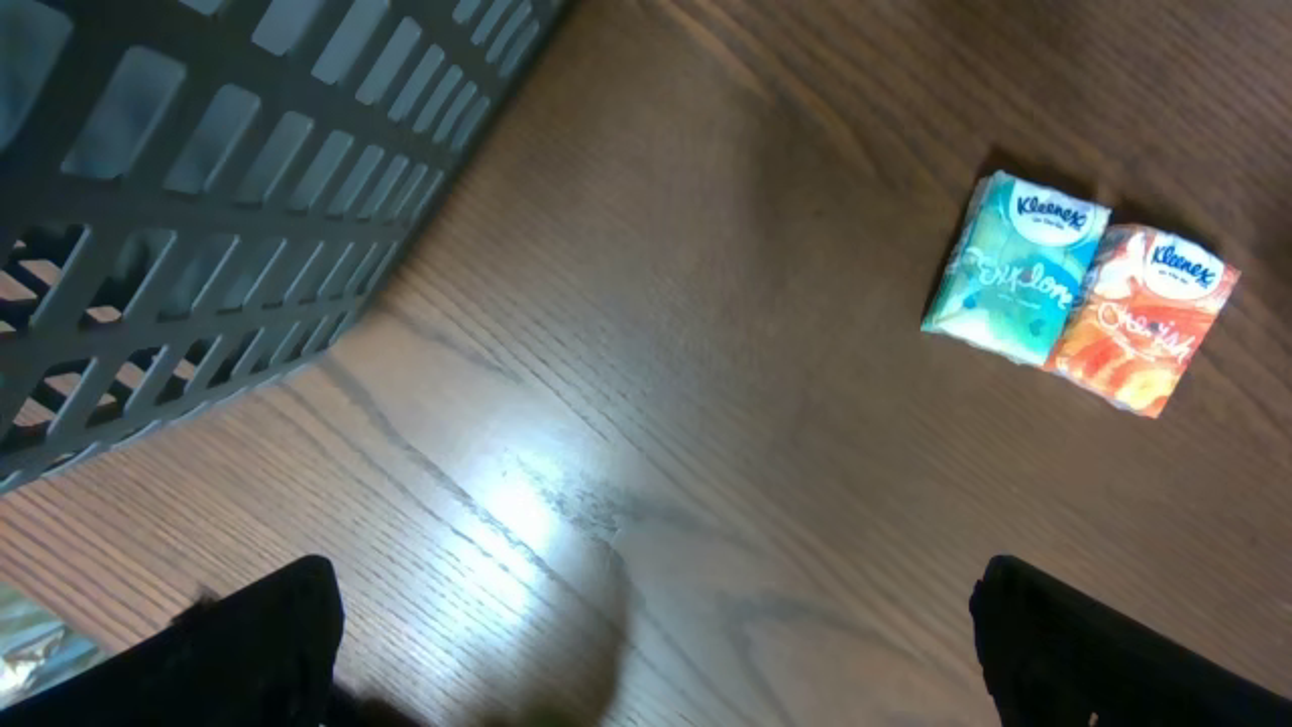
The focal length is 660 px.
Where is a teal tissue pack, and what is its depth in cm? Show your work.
Position in the image: (1002, 305)
Edges: (988, 348), (1045, 188)
Size in the image = sqrt((1045 - 988)**2 + (348 - 188)**2) = 170 px
True size ~ 7.2 cm
Depth = focal length * true size / size in the image = 660 * 7.2 / 170 = 28.0 cm
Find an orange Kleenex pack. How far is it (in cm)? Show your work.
Position in the image: (1159, 283)
Edges: (1103, 394), (1180, 238)
Size in the image = sqrt((1180 - 1103)**2 + (394 - 238)**2) = 174 px
True size ~ 7.3 cm
Depth = focal length * true size / size in the image = 660 * 7.3 / 174 = 27.7 cm
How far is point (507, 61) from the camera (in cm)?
27.9
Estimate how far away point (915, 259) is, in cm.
31.4
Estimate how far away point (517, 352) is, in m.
0.332
